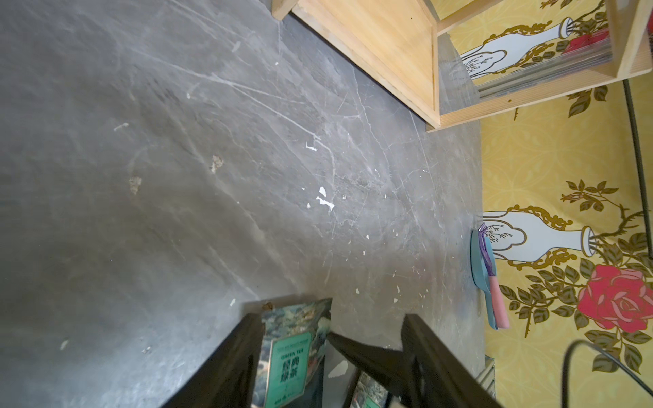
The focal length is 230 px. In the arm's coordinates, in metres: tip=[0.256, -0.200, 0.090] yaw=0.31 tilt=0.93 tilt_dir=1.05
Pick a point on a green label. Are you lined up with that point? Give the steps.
Green label: pixel (289, 359)
Going straight down, the gripper lands at: (328, 326)
Offset right in the image ≈ 0.040 m (measured in the arm's xy plane; from this camera angle, the point appears left of the landing spot)
Offset up in the image ≈ -0.058 m
Image right, in the arm's axes = (cos(yaw), sin(yaw)) = (cos(0.31), sin(0.31)) = (0.952, 0.305)
Image up, in the arm's axes = (-sin(yaw), cos(yaw)) = (-0.305, 0.952)
Move = offset right · image right + offset up · image up = 0.040 · (0.952, 0.305) + (-0.058) · (-0.305, 0.952) = (0.056, -0.043) m
Target = tip + move = (0.256, -0.200) + (0.056, -0.043) = (0.312, -0.243) m
Distance to move = √(0.056² + (-0.043)²) = 0.071 m
Lined up (within 0.02 m)? 0.071 ≥ 0.02, so no
